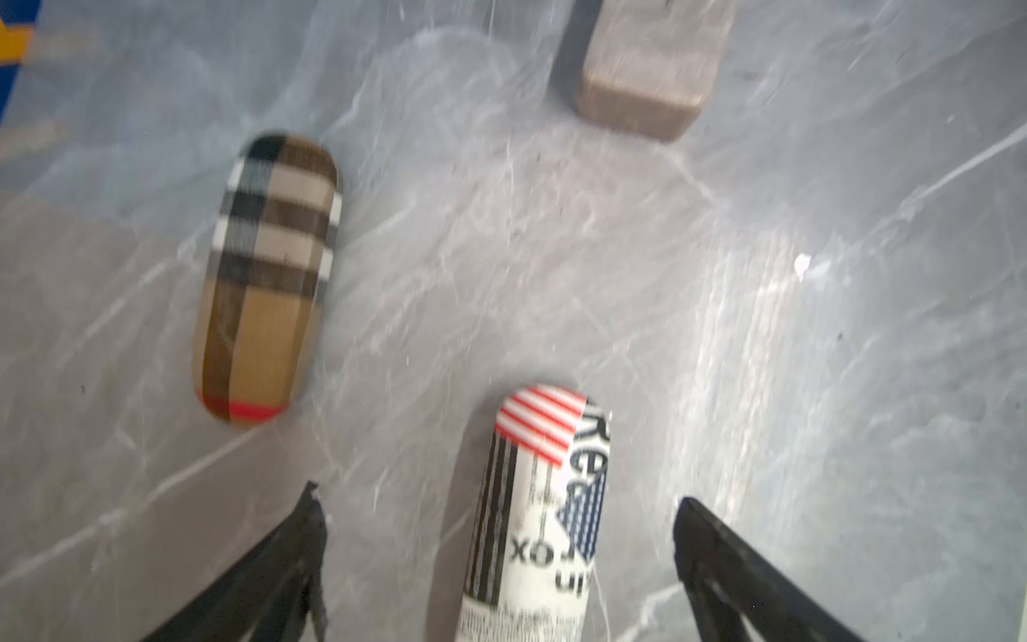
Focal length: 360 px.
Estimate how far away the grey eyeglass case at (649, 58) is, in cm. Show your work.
Actual span ~ 6.6 cm
Edges: (589, 42), (717, 76)
Span in the image = sqrt((717 - 589)**2 + (76 - 42)**2) = 132 px
Depth = focal length * actual span / span in the image = 360 * 6.6 / 132 = 18.0 cm
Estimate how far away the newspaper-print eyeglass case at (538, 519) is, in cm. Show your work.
Actual span ~ 5.9 cm
Edges: (476, 509), (598, 529)
Span in the image = sqrt((598 - 476)**2 + (529 - 509)**2) = 124 px
Depth = focal length * actual span / span in the image = 360 * 5.9 / 124 = 17.1 cm
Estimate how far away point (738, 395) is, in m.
0.194
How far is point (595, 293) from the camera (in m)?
0.208
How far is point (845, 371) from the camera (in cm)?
18.8
